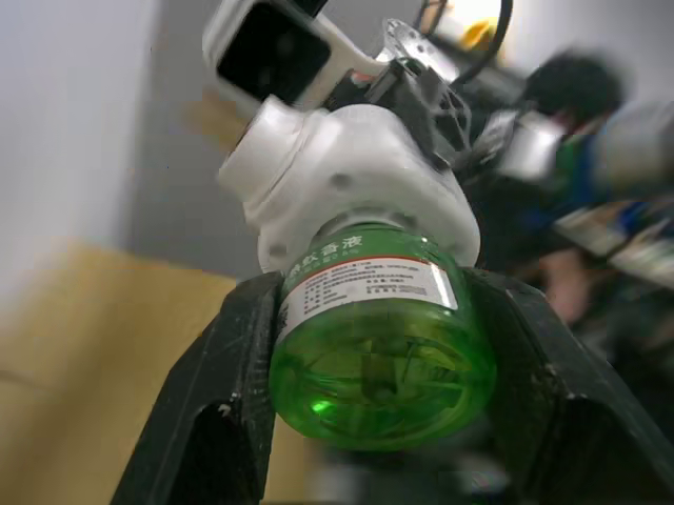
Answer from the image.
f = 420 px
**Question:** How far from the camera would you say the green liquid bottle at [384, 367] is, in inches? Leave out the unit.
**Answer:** 2.9

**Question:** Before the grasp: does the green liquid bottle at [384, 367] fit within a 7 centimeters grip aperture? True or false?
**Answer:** true

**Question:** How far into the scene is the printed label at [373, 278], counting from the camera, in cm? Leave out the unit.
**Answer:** 7.2

